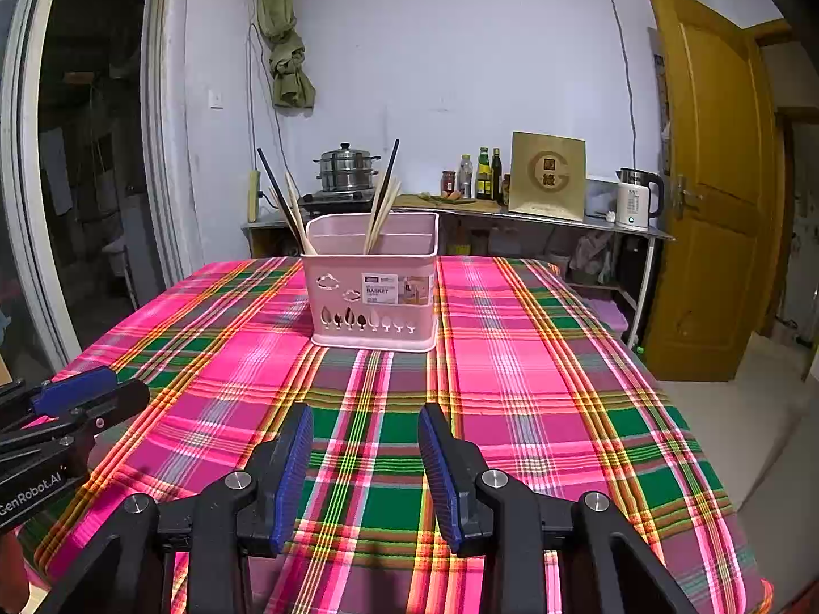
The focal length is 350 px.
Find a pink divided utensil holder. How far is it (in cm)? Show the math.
Location: (370, 302)
Edge pixels: (306, 280), (434, 282)
Apparent size = √((434 - 306)² + (282 - 280)²) = 128 px
True size ≈ 14.0 cm
Depth = focal length · true size / apparent size = 350 · 14.0 / 128 = 38.3 cm
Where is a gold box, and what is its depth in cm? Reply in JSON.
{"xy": [546, 164], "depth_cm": 102.6}
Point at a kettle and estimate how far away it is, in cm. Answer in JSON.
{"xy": [634, 190], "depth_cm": 93.2}
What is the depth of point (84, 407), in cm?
12.4
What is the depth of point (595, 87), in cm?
110.3
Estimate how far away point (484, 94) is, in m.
1.328
